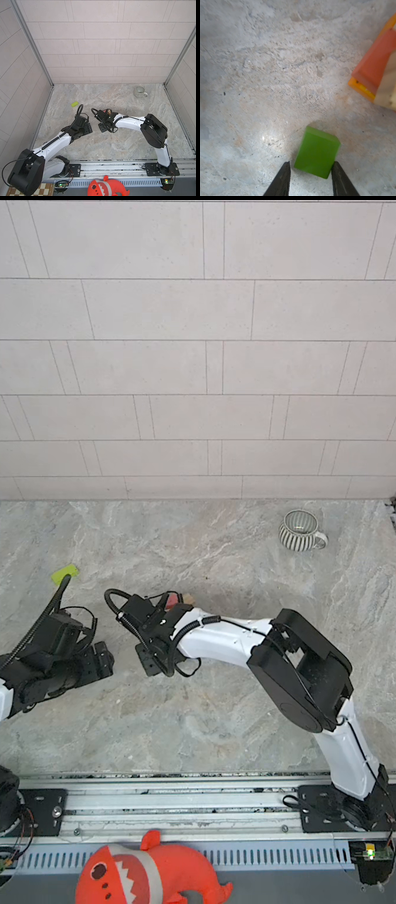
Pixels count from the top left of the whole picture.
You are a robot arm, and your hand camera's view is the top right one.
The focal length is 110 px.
<question>my fingertips and the bright green wooden block seen at (318, 152), less than 0.78 cm apart?
1) Yes 2) No</question>
<answer>2</answer>
